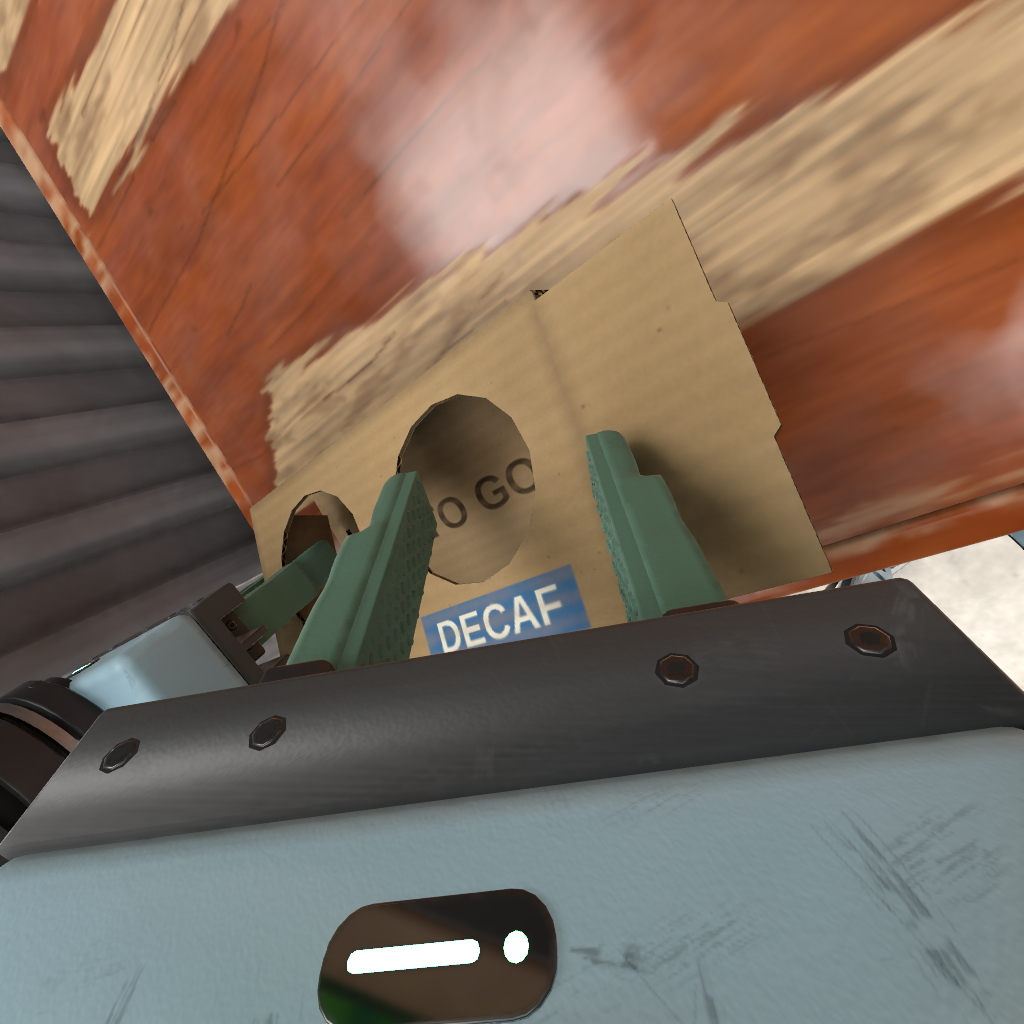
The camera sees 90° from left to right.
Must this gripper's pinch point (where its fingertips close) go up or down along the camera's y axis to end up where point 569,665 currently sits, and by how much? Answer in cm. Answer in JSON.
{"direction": "down", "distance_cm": 2.8}

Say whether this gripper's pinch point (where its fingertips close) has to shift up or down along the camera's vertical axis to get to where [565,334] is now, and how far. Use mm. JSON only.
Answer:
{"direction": "up", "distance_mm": 48}

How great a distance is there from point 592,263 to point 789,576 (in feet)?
0.35

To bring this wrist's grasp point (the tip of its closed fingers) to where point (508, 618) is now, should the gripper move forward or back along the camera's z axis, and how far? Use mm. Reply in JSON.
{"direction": "forward", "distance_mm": 29}

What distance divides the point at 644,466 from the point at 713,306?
0.05 meters

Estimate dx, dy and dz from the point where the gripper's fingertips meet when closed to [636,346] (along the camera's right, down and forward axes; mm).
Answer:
(38, -40, -2)

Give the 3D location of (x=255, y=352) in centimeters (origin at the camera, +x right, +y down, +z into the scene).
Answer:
(-16.3, -10.1, 32.4)

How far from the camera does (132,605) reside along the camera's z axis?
37.4 centimetres

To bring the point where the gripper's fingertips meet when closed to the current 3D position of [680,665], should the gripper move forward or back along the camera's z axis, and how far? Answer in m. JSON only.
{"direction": "back", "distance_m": 0.095}

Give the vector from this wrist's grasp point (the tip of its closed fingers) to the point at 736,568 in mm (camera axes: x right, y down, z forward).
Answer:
(61, 24, -17)

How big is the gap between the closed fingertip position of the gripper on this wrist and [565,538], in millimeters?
29

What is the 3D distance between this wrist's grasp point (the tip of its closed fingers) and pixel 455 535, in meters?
0.15

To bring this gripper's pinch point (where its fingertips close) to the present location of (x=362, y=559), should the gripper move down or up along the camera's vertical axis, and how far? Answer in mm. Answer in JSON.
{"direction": "down", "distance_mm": 20}

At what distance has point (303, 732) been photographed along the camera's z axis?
2.45 inches

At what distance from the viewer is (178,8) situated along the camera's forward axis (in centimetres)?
26.6

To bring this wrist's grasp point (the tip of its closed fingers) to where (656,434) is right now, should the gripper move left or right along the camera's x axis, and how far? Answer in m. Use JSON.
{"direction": "right", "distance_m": 0.043}

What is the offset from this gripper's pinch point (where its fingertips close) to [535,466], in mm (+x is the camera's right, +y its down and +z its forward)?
(9, -6, 20)

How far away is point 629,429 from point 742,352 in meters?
0.04

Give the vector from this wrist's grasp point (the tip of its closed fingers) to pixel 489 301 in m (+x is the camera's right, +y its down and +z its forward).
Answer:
(-0.010, -0.094, 0.096)

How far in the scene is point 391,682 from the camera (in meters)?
0.07
